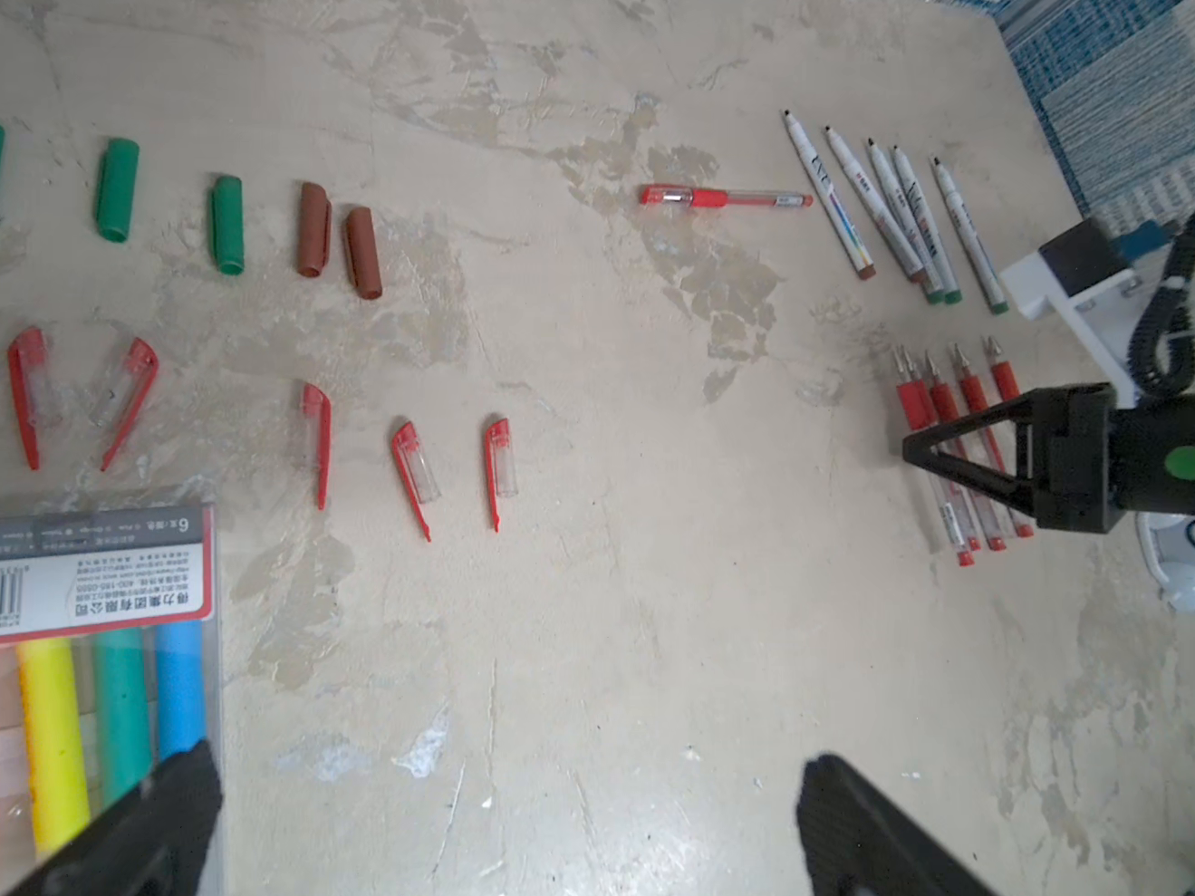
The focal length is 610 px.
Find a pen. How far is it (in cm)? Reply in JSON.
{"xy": [797, 133], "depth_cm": 44.7}
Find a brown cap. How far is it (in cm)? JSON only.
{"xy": [362, 243], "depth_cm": 29.1}
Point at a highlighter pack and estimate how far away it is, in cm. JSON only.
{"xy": [48, 677], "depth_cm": 19.9}
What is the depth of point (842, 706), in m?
0.332
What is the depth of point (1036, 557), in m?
0.429
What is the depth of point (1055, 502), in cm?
32.9
